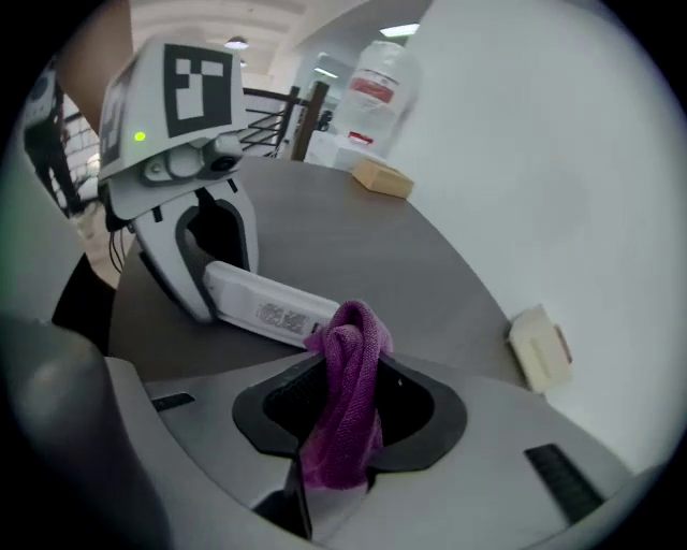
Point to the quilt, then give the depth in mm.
There isn't a quilt in this view.

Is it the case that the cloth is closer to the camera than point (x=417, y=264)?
yes

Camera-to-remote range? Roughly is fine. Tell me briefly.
About 123 millimeters.

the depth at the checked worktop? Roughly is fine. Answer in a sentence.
I can't spot any checked worktop.

